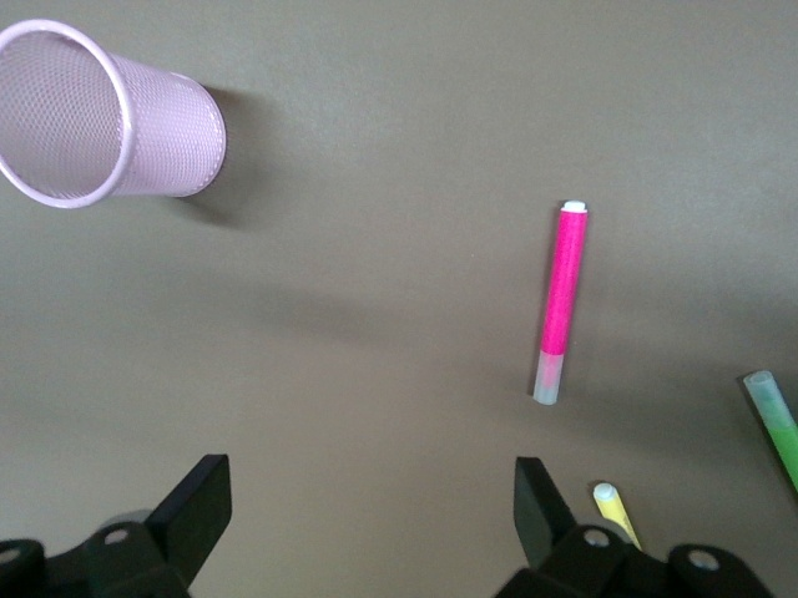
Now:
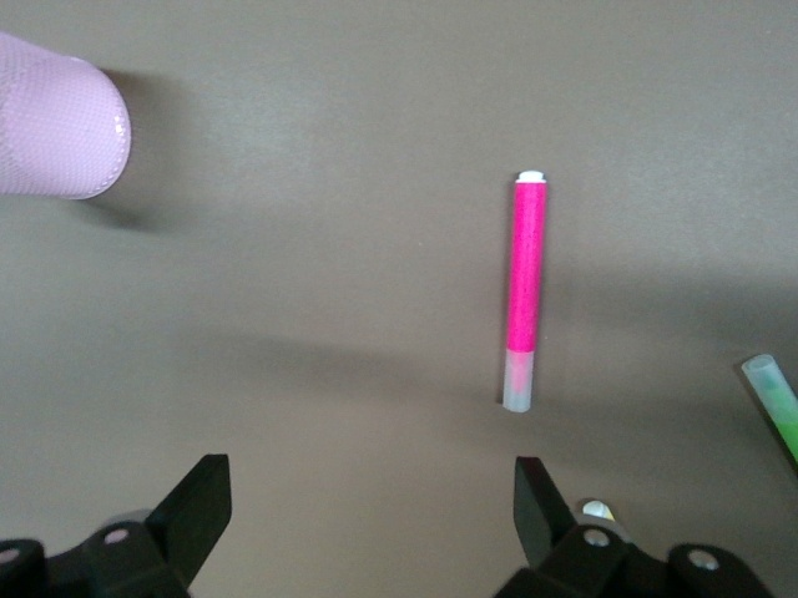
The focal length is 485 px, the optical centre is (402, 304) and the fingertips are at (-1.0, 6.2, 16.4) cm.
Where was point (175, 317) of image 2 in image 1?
[254, 303]
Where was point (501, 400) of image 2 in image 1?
[531, 393]
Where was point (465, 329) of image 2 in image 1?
[506, 330]
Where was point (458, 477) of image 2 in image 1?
[488, 455]
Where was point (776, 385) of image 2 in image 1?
[772, 398]
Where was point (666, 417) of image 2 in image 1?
[673, 417]
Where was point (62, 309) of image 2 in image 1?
[157, 291]
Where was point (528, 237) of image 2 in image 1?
[567, 258]
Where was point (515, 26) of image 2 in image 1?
[571, 73]
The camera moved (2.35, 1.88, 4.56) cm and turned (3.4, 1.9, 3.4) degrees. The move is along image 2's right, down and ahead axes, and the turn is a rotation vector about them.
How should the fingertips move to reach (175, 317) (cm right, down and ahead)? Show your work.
Same point in image 1: (254, 303)
Lens distortion: small
Without the rotation = (254, 303) rotated by (-3.4, -1.9, -3.4) degrees = (237, 341)
Disparity in x = 237 − 175 = 62 px
Pixels from centre = 237 − 402 = -165 px
Depth = (focal length × move right − pixels from centre × move ahead) / disparity = (485 × 2.35 − (-165) × 4.56) / 62 = (1139.75 − (-752.4)) / 62 = 1892.15 / 62 = 30.5 cm
Right of the camera = (x − centre x) × depth / focal length = (175 − 402) × 30.5 / 485 = -14.3 cm
Down from the camera = (y − centre y) × depth / focal length = (317 − 304) × 30.5 / 485 = 0.8 cm
From the fingertips = (right, down, depth) − fingertips = (-14.3, 0.8, 30.5) − (-1.0, 6.2, 16.4) = (-13.3, -5.4, 14.1) cm
Would closing now pinch that exact spot? no
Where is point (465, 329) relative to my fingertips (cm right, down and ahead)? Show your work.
Same point in image 1: (506, 330)
Lens distortion: small
Without the rotation = (506, 330) rotated by (-3.4, -1.9, -3.4) degrees = (492, 353)
Disparity in x = 492 − 465 = 27 px
Pixels from centre = 492 − 402 = 90 px
Depth = (focal length × move right − pixels from centre × move ahead) / disparity = (485 × 2.35 − 90 × 4.56) / 27 = (1139.75 − 410.4) / 27 = 729.35 / 27 = 27.0 cm
Right of the camera = (x − centre x) × depth / focal length = (465 − 402) × 27.0 / 485 = 3.5 cm
Down from the camera = (y − centre y) × depth / focal length = (329 − 304) × 27.0 / 485 = 1.4 cm
From the fingertips = (right, down, depth) − fingertips = (3.5, 1.4, 27.0) − (-1.0, 6.2, 16.4) = (4.5, -4.8, 10.6) cm
Would closing now pinch that exact spot? no
